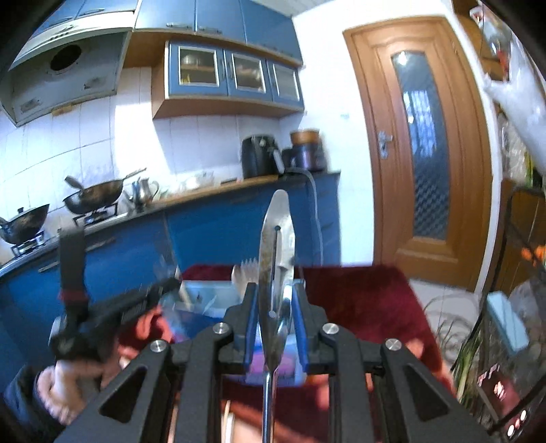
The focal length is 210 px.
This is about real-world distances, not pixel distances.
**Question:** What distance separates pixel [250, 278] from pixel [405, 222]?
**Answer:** Around 1362 mm.

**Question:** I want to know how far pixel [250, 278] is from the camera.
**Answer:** It's about 244 mm away.

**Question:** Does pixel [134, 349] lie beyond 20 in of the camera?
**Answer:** No.

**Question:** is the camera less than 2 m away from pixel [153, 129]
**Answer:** Yes.

